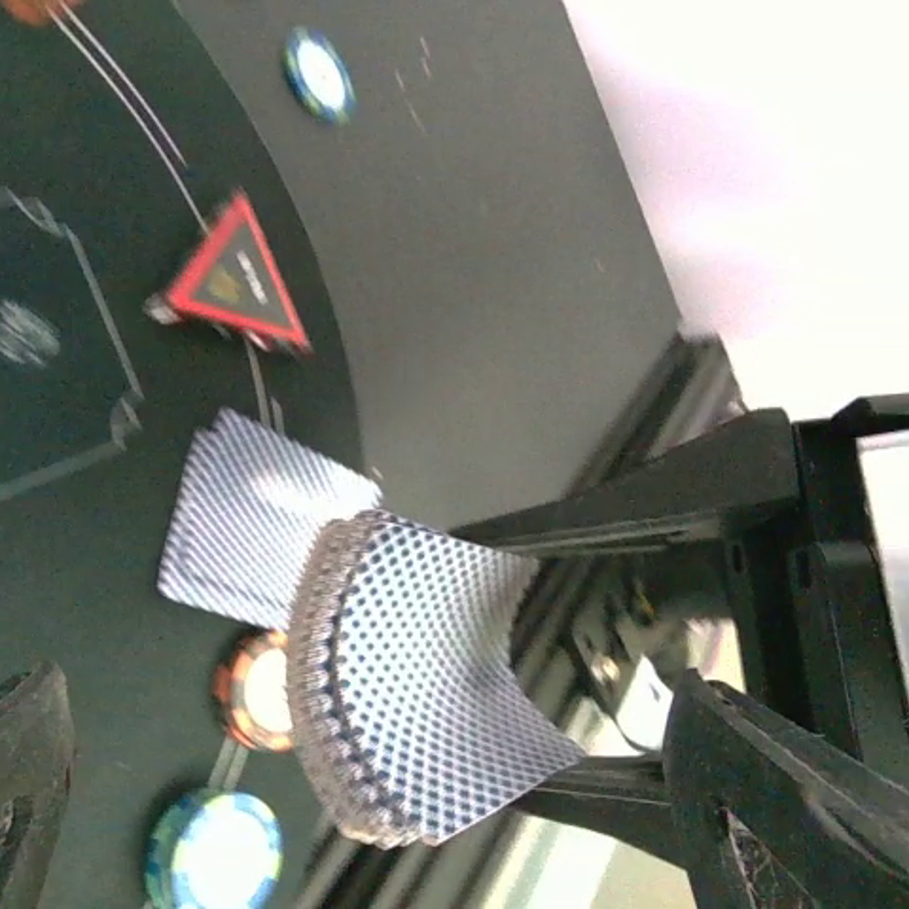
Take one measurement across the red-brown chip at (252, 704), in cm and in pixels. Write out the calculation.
Real size ≈ 3.8 cm
Endpoints: (248, 634), (255, 748)
Apparent size = √((255 - 248)² + (748 - 634)²) = 114 px
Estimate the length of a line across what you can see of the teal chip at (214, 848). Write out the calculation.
Real size ≈ 4.4 cm
Endpoints: (146, 848), (283, 848)
Apparent size = 283 - 146 = 137 px
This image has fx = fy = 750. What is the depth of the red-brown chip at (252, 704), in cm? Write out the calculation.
Distance = focal length · real size / apparent size = 750 · 3.8 / 114 = 25.0 cm
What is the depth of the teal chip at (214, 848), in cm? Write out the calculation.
Distance = focal length · real size / apparent size = 750 · 4.4 / 137 = 24.1 cm
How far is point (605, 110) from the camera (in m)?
0.590
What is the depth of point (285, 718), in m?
0.266
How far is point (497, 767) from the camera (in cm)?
15.2
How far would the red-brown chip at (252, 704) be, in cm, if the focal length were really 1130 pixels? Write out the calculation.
Distance = focal length · real size / apparent size = 1130 · 3.8 / 114 = 37.7 cm
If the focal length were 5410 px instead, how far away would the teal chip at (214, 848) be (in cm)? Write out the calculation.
Distance = focal length · real size / apparent size = 5410 · 4.4 / 137 = 173.8 cm
